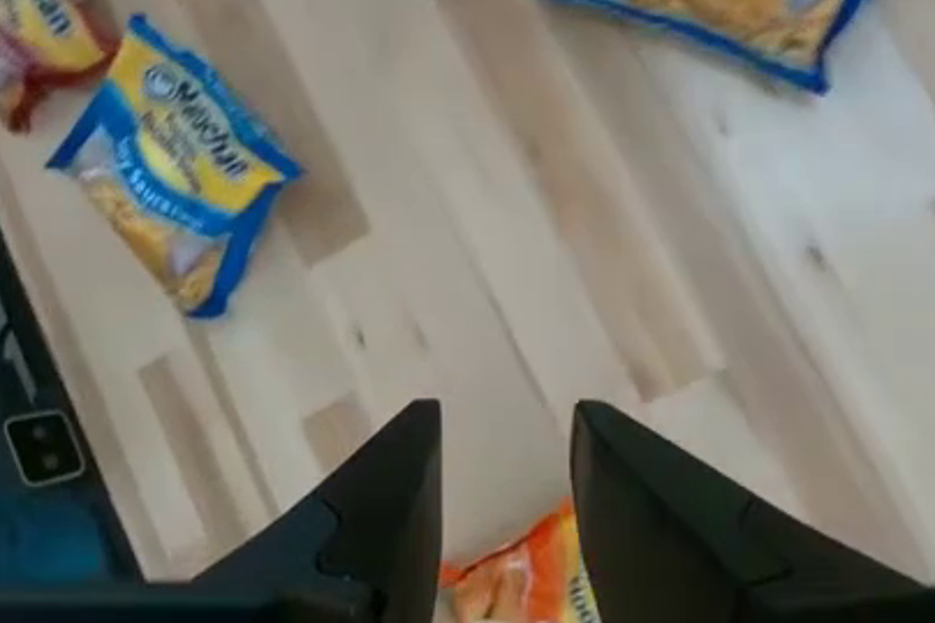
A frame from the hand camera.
> In pixel coordinates, is x of the orange packet located at (38, 45) minus x of the blue packet located at (181, 165) positive or negative?
negative
> If the orange packet located at (38, 45) and the blue packet located at (181, 165) were packed in a box in reverse order from how the photo shows them, which side would the blue packet located at (181, 165) be on, left or right?
left
> Which of the blue packet located at (181, 165) or the orange packet located at (38, 45) leaves more empty space between itself and the top of the image?
the blue packet
